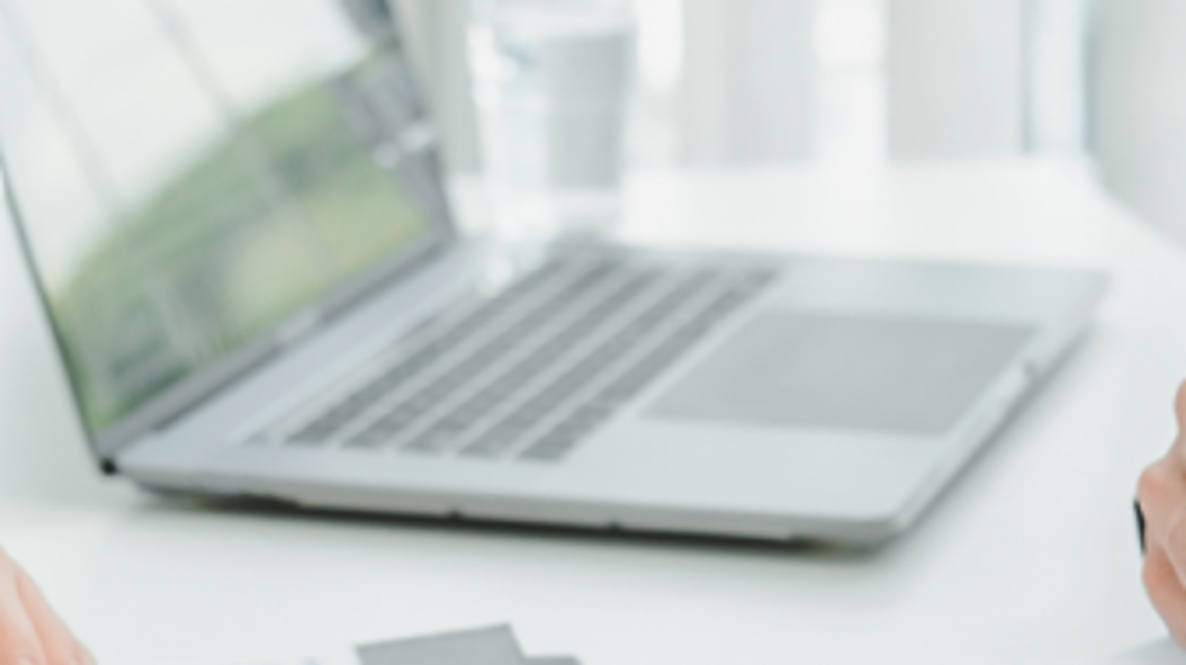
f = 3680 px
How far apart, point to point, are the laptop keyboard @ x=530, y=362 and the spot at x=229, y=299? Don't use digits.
Ten centimetres.
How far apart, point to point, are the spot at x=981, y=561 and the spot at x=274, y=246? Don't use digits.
Thirty-two centimetres.
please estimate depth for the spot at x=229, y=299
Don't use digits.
One hundred twenty-three centimetres.
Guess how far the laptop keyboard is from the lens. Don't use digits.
One hundred twenty-four centimetres.
